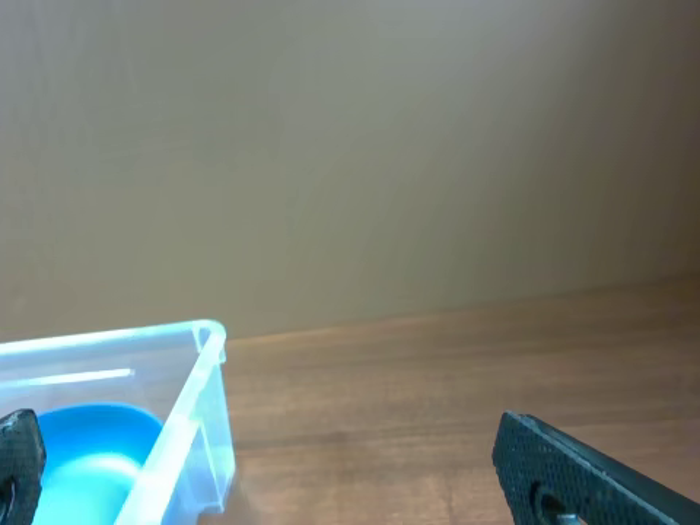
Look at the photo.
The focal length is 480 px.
The left/right gap between the gripper fingers and the container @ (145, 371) measures 13 cm to the left.
In the gripper's forward direction, the gap from the tips to the container measures 28 cm.
